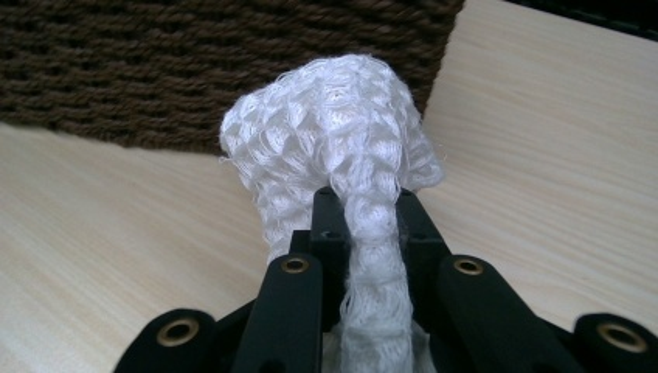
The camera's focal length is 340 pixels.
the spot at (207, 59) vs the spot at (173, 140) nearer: The spot at (207, 59).
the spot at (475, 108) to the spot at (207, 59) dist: 8.0 in.
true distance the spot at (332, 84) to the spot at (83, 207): 6.9 in.
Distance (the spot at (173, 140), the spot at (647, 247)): 11.5 in.
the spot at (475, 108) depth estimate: 10.5 in.
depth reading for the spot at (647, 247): 7.7 in.
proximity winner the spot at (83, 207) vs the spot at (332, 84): The spot at (332, 84).
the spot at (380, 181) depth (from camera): 3.6 in.
